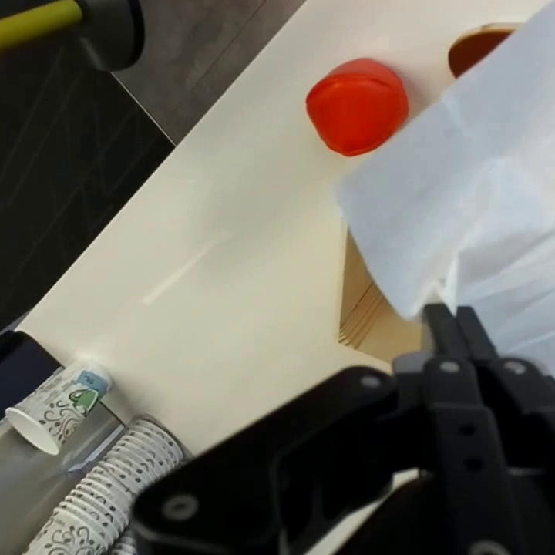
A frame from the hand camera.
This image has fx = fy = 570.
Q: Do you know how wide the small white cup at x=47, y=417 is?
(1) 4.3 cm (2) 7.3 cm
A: (2)
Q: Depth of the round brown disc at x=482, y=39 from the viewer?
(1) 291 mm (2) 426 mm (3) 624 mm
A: (1)
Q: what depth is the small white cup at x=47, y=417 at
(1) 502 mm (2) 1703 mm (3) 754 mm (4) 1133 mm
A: (3)
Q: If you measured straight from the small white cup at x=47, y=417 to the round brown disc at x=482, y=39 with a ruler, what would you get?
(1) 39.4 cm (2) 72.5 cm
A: (2)
